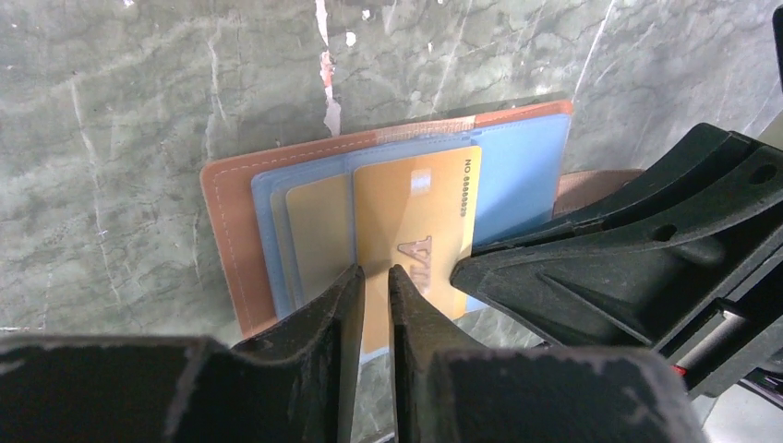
How far off is the yellow-orange VIP credit card at x=415, y=193 from the hand's fingertips (cm)? Roughly is fine. -> 3 centimetres
